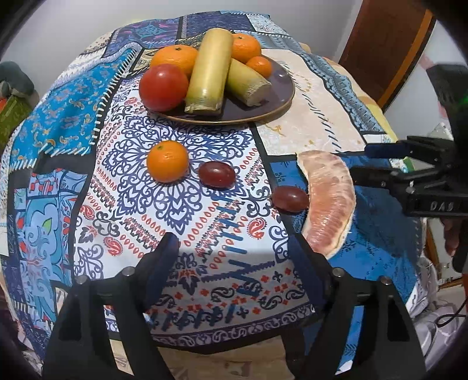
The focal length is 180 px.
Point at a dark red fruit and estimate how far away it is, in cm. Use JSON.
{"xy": [213, 173], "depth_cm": 13.1}
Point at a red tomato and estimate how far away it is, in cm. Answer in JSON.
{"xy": [163, 89], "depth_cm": 13.0}
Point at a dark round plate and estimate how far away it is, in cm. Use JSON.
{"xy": [234, 112], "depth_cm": 17.4}
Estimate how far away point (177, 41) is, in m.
0.304
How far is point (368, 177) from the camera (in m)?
0.121
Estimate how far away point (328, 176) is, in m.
0.134
